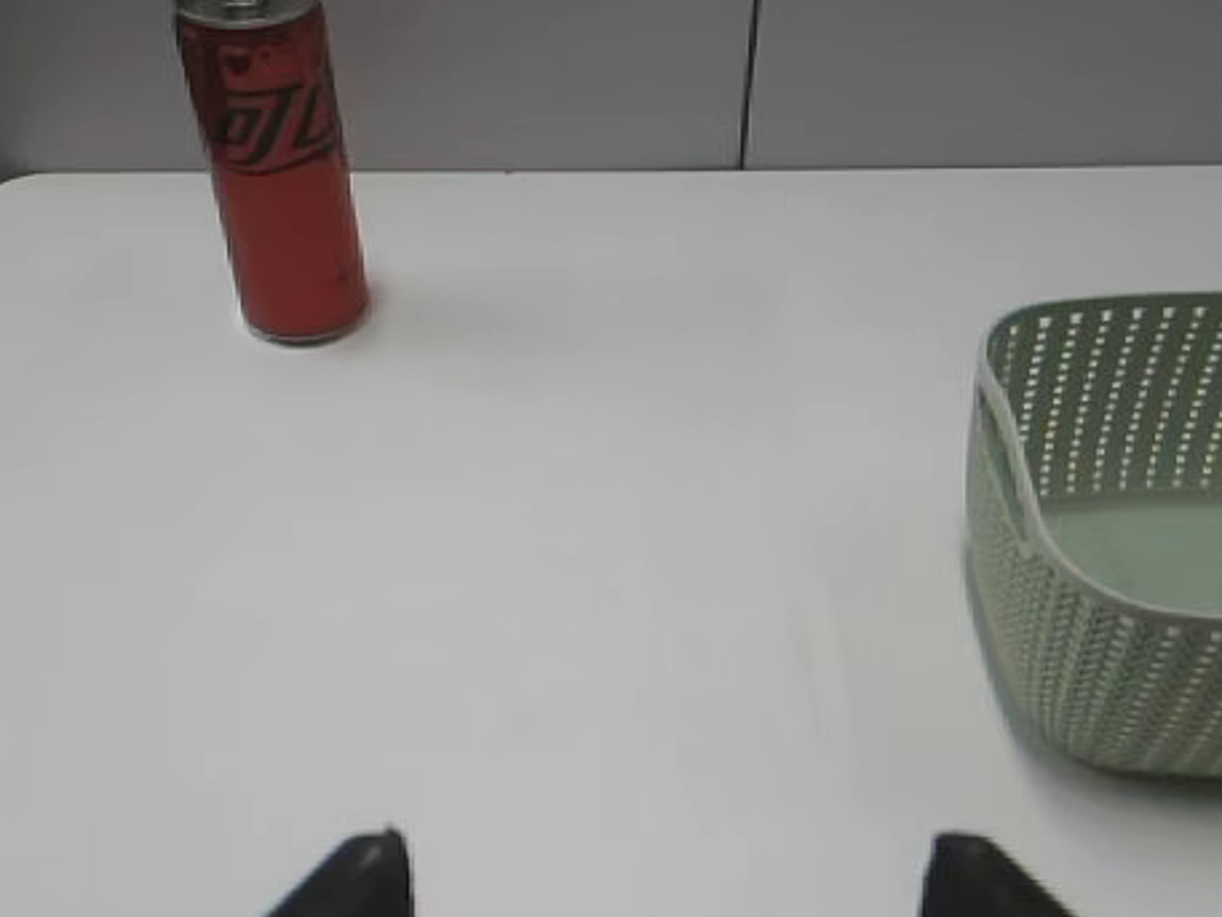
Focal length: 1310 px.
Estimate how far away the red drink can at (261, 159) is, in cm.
49.9
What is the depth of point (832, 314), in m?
0.589
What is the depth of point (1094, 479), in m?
0.501
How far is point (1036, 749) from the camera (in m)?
0.423
